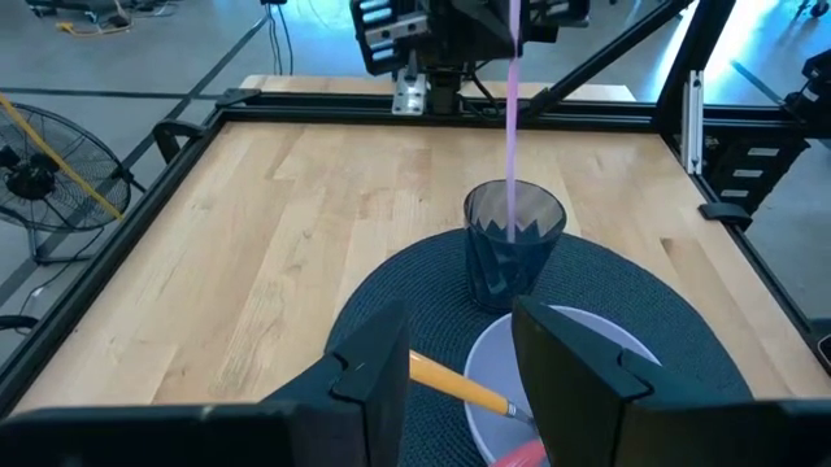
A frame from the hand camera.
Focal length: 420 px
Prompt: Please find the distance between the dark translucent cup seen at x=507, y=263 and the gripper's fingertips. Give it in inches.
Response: approximately 10.1 inches

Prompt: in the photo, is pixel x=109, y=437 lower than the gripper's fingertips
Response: yes

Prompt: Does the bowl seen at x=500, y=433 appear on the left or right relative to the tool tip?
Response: right

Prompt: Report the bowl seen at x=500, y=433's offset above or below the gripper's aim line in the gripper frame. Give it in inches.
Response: 7.2 inches down

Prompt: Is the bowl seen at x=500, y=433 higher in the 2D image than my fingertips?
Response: no

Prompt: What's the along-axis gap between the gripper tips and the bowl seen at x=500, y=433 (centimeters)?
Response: approximately 14.0 centimeters

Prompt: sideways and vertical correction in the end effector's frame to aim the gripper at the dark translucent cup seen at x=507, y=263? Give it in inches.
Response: 2.5 inches right, 3.5 inches down

